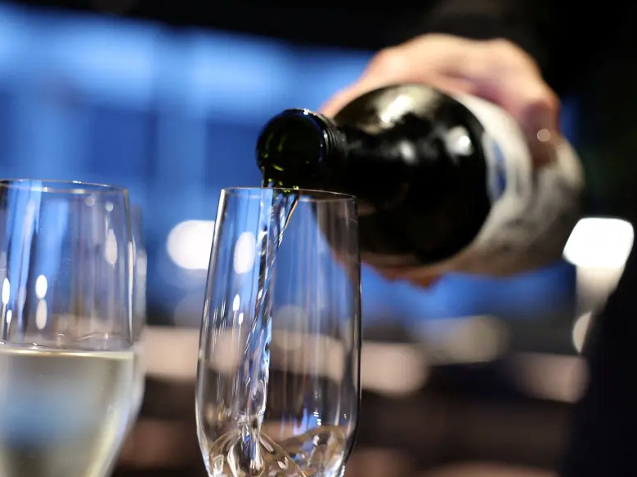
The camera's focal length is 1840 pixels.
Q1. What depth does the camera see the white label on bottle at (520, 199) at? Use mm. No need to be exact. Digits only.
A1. 838

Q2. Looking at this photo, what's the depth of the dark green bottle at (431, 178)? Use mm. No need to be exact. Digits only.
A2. 816

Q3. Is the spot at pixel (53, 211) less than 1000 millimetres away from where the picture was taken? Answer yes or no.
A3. yes

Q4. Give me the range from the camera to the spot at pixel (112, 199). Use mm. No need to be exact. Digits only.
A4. 679

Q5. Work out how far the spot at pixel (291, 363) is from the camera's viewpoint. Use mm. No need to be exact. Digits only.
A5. 618

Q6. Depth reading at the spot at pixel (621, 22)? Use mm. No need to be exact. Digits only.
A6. 907

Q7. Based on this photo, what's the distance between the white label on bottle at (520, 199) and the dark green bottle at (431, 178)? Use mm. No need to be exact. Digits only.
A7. 49

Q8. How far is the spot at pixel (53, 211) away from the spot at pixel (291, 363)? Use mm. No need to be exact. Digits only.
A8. 110

